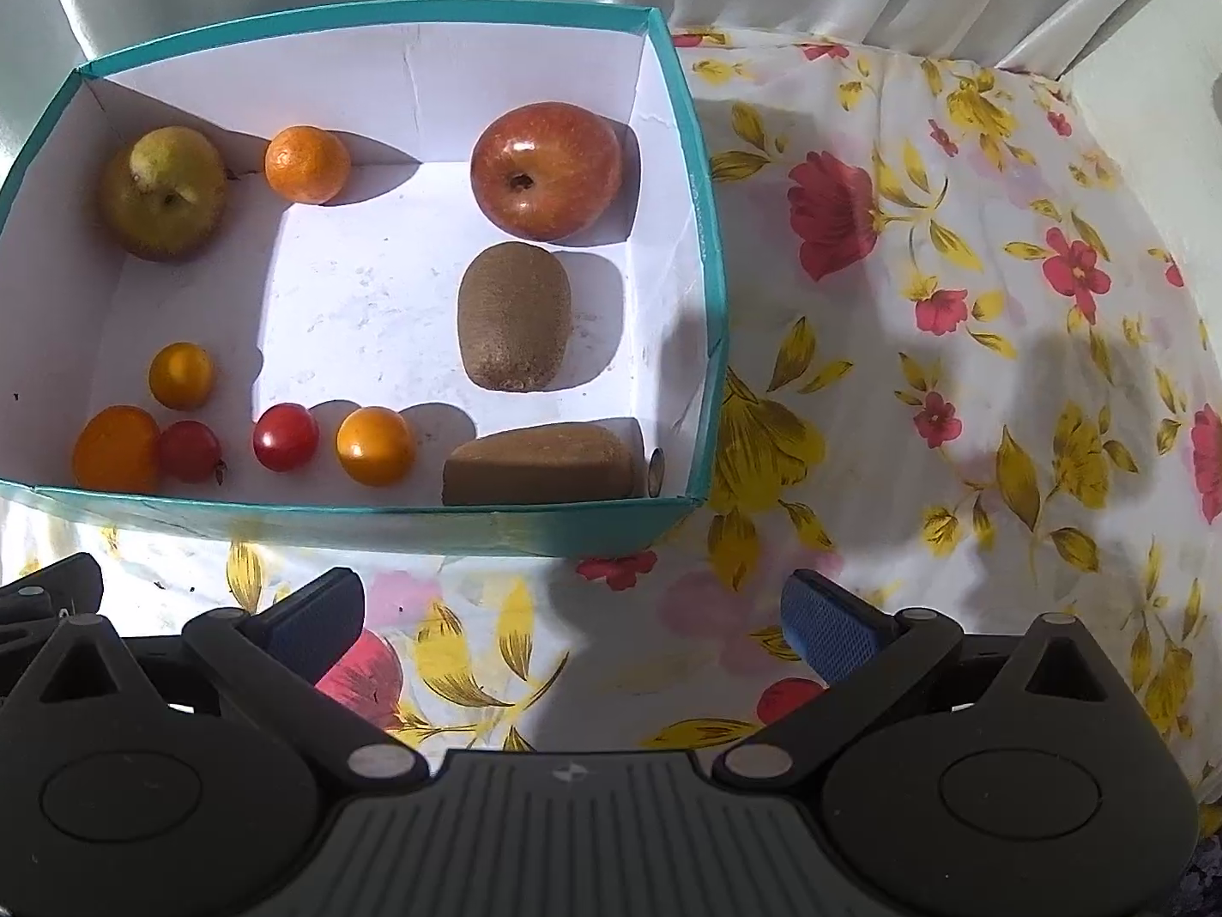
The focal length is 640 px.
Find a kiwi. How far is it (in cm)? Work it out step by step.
Pixel: (516, 289)
Edge pixels: (514, 241), (514, 391)
Span in the image = 391 - 241 = 150 px
Real span ~ 6.4 cm
Depth = focal length * real span / span in the image = 640 * 6.4 / 150 = 27.3 cm
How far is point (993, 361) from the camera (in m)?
0.30
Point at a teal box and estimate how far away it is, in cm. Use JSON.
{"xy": [329, 308], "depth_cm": 28.5}
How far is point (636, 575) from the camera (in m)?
0.26
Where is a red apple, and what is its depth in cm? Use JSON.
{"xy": [549, 161], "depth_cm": 25.3}
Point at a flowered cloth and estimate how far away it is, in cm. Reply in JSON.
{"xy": [978, 413], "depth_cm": 28.8}
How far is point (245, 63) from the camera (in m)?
0.23
